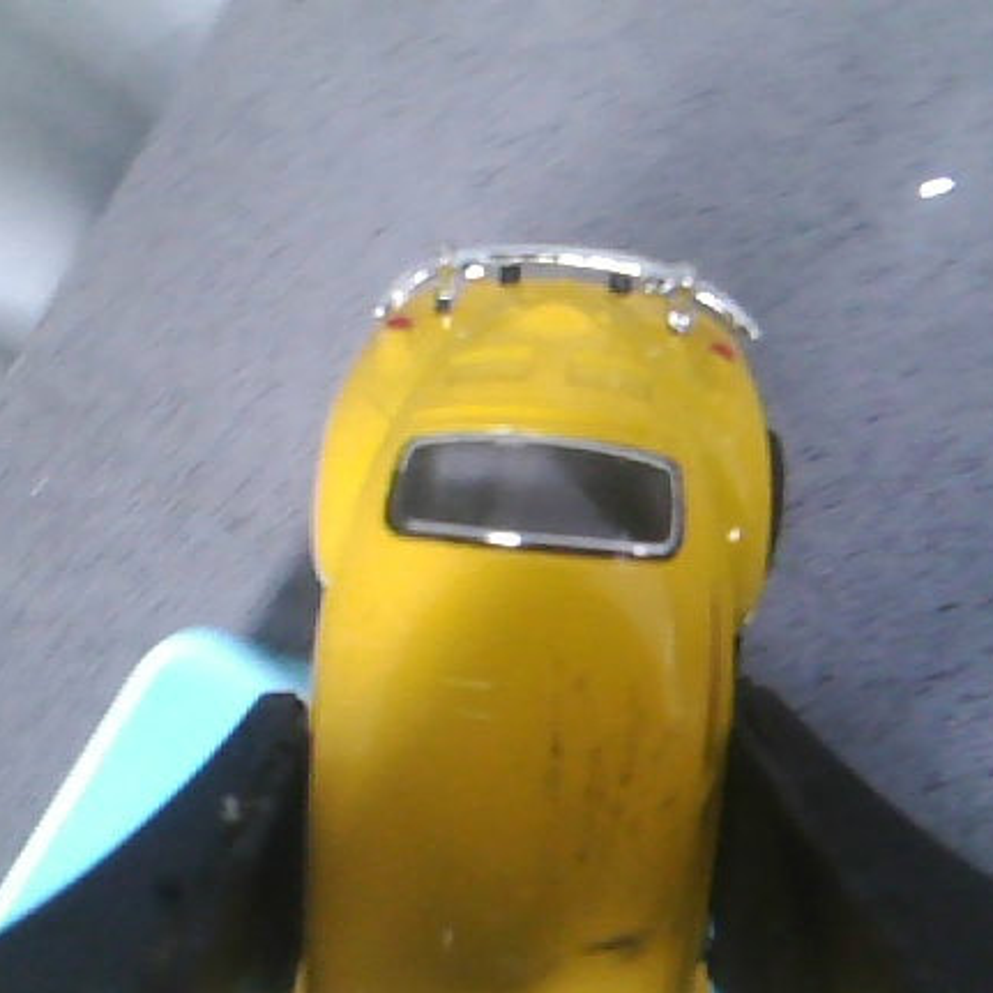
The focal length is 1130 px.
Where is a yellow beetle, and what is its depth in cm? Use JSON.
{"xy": [547, 508], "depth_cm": 9.6}
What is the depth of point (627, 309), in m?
0.113
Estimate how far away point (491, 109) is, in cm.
32.8
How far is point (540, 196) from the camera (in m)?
0.318
